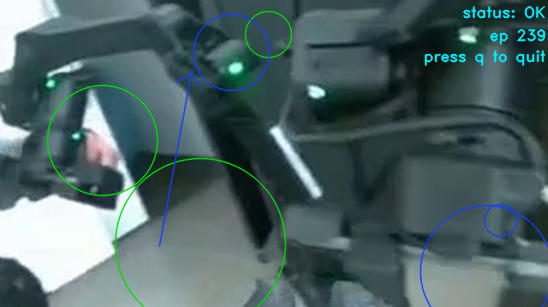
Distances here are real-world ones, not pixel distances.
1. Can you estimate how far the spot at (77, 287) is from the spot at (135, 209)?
2.3 ft
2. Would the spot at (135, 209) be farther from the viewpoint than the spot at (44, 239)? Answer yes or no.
yes
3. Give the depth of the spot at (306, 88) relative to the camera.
1.3 ft
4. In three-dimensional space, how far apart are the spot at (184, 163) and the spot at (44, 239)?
5.0 ft
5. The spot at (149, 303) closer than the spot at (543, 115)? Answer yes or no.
no
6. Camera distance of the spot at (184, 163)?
15.5 ft
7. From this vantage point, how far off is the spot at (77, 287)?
11.2 ft
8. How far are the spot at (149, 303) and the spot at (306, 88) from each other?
9.1 ft
